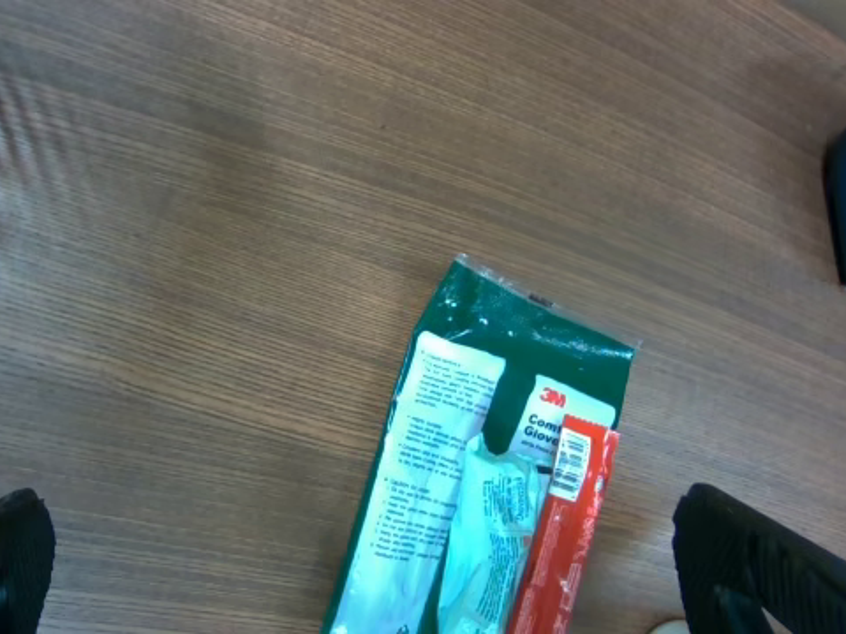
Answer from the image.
How far off are the gripper fingertips from the green packet?
(A) 11 centimeters
(B) 23 centimeters
(B)
How far off are the gripper fingertips from the small barcode label?
(A) 21 centimeters
(B) 42 centimeters
(A)
